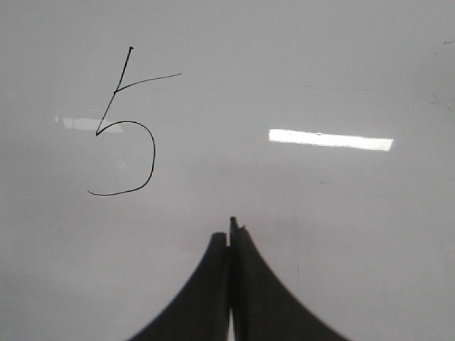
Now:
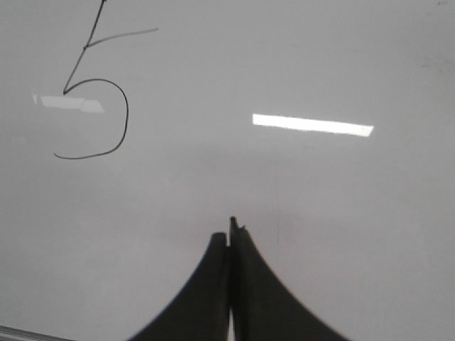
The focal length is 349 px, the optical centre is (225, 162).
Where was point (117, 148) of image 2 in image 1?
[145, 184]
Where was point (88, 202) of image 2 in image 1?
[119, 234]
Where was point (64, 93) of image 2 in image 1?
[96, 134]
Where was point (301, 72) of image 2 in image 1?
[315, 110]
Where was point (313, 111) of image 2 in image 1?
[328, 147]
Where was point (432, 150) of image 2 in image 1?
[444, 182]
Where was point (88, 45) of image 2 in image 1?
[118, 89]
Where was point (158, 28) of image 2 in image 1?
[181, 73]
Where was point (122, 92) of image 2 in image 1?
[149, 132]
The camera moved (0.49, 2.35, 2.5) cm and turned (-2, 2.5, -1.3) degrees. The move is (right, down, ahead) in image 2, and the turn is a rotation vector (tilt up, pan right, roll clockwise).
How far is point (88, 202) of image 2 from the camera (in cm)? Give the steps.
Match in image 1: (119, 234)
Lens distortion: small
With the camera's turn undone = (119, 234) rotated by (2, -2.5, 1.3) degrees = (101, 220)
Disparity in y = 220 − 202 = 18 px
Pixels from centre = 220 − 162 = 58 px
Depth = (focal length × move down − pixels from centre × move ahead) / disparity = (349 × 2.35 − 58 × 2.5) / 18 = (820.15 − 145) / 18 = 675.15 / 18 = 37.5 cm
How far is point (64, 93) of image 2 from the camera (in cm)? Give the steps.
Match in image 1: (96, 134)
Lens distortion: small
With the camera's turn undone = (96, 134) rotated by (2, -2.5, 1.3) degrees = (79, 118)
Disparity in y = 118 − 93 = 25 px
Pixels from centre = 118 − 162 = -44 px
Depth = (focal length × move down − pixels from centre × move ahead) / disparity = (349 × 2.35 − (-44) × 2.5) / 25 = (820.15 − (-110)) / 25 = 930.15 / 25 = 37.2 cm
